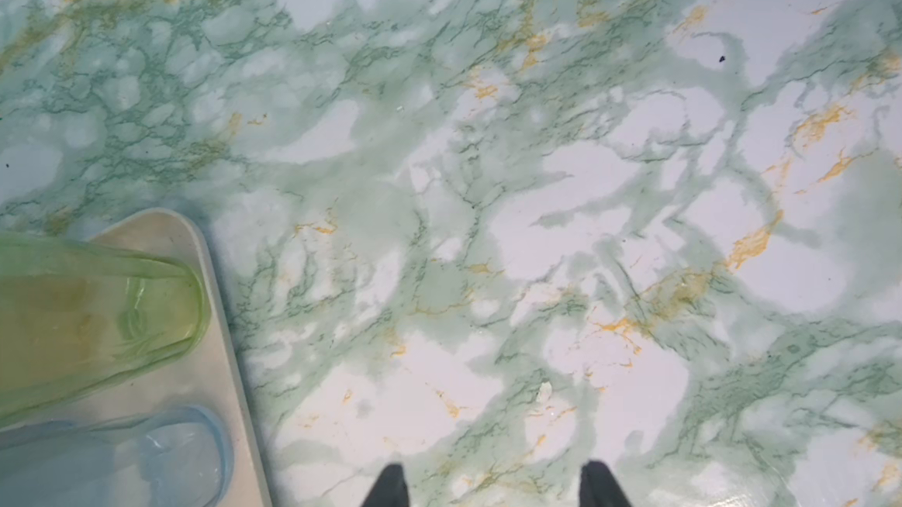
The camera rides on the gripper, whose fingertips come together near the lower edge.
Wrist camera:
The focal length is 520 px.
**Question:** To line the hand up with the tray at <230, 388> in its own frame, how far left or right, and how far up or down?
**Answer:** 5.6 in to the left, 5.4 in down

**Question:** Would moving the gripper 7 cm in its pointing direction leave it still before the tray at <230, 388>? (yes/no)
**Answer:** Yes

